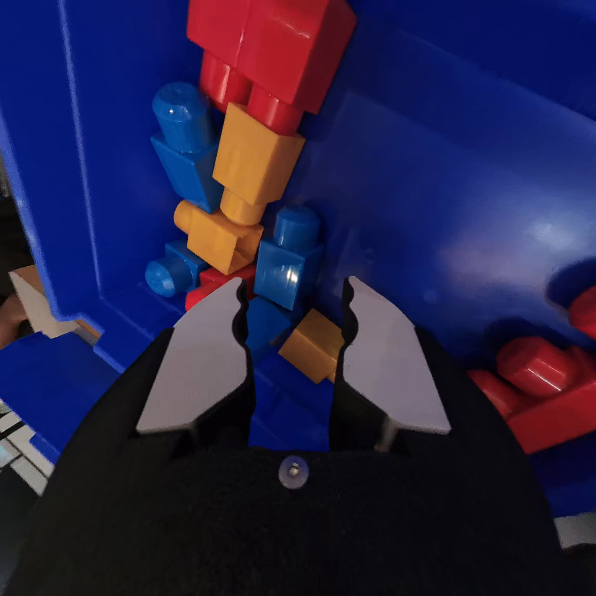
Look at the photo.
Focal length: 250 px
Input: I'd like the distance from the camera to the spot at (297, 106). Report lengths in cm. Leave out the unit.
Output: 11.5
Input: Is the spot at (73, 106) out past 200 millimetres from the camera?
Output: nope
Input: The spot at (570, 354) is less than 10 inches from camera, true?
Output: yep
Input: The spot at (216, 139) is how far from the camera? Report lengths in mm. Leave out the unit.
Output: 139
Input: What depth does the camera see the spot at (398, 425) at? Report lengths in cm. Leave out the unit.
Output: 6.1
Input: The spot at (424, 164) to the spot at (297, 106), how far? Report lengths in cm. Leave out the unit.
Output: 6.7
